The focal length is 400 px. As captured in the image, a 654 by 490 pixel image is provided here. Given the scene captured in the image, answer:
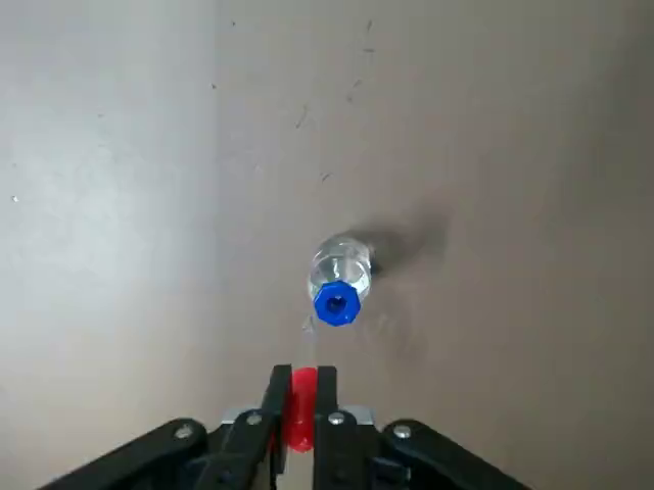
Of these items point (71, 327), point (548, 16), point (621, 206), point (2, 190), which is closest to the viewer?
point (548, 16)

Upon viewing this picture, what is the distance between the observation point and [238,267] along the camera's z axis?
0.42 m

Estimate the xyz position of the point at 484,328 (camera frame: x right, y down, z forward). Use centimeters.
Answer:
(16.7, 8.7, 42.0)

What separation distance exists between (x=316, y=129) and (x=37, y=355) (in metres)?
0.42

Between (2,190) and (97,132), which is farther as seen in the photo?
(2,190)

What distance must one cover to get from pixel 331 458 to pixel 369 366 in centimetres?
37.3

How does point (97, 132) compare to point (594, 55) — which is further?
point (97, 132)

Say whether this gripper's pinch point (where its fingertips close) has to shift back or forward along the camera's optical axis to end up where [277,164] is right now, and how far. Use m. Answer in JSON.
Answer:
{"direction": "forward", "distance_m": 0.224}

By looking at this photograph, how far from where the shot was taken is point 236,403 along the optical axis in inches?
18.57

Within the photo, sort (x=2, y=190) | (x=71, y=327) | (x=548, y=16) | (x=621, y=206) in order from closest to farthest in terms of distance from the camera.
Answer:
(x=548, y=16) < (x=621, y=206) < (x=2, y=190) < (x=71, y=327)

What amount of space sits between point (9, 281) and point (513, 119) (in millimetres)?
551

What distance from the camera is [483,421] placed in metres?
0.46

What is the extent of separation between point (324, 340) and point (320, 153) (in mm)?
202

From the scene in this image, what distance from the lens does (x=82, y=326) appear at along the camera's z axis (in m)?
0.45

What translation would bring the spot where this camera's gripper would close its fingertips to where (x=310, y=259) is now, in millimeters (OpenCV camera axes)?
(-10, -41, 253)

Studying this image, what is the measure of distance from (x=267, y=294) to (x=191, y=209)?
117mm

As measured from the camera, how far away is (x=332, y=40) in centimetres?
34.3

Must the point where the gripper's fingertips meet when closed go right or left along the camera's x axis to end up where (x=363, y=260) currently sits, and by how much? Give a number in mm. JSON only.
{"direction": "right", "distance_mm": 41}

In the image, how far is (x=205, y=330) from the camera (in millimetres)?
442

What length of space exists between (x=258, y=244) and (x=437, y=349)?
225 mm

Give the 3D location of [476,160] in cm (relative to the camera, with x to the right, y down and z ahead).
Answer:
(13.8, -8.0, 36.7)

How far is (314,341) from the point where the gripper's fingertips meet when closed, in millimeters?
287

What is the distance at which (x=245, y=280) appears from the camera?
420 mm

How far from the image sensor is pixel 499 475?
0.279ft

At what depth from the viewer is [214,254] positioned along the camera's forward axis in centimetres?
41.3

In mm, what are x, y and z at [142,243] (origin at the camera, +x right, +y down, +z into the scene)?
(-195, -3, 414)

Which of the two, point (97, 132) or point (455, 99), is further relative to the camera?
point (97, 132)
